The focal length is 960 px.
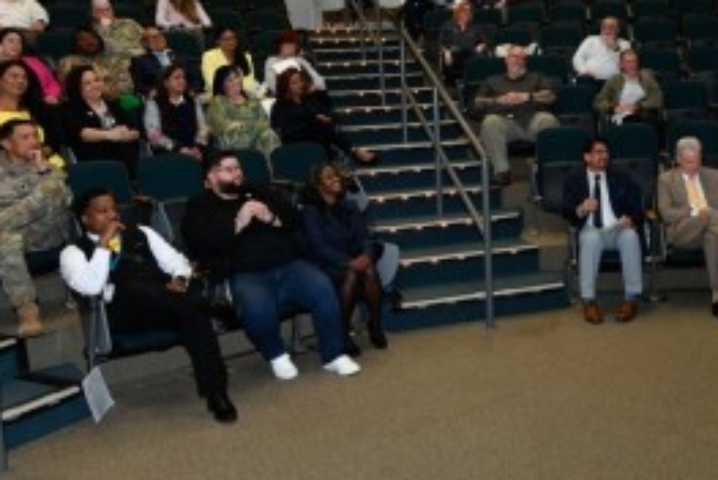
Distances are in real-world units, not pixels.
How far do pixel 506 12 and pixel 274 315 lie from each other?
6.47 meters

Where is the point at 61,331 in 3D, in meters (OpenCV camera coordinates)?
(-1.54, 0.47, 5.55)

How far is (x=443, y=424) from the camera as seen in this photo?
462 cm

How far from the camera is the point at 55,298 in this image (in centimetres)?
618

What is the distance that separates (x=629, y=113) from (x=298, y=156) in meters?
2.80

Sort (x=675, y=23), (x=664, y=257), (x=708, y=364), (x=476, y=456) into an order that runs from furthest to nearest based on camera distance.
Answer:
1. (x=675, y=23)
2. (x=664, y=257)
3. (x=708, y=364)
4. (x=476, y=456)

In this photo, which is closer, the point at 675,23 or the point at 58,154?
the point at 58,154

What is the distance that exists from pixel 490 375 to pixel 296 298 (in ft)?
3.98

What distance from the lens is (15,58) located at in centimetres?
722

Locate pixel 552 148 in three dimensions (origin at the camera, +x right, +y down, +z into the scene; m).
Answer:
(1.49, -0.70, 7.19)

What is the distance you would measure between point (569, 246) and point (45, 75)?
3.98 m

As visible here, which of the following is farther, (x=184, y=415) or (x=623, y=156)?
(x=623, y=156)

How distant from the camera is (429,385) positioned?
17.2ft

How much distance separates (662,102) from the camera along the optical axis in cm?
799

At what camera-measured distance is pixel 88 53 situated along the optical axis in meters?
8.40

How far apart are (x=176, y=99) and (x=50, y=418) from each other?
3166 mm

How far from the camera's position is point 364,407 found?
5.00 meters

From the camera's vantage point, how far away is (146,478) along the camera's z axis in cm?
439

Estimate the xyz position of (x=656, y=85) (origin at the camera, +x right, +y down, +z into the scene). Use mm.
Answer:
(2582, -1337, 7984)

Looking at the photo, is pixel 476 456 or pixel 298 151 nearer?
pixel 476 456

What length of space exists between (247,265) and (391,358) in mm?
1008

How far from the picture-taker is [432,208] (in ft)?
25.5

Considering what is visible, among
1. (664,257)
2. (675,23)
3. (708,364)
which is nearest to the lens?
(708,364)
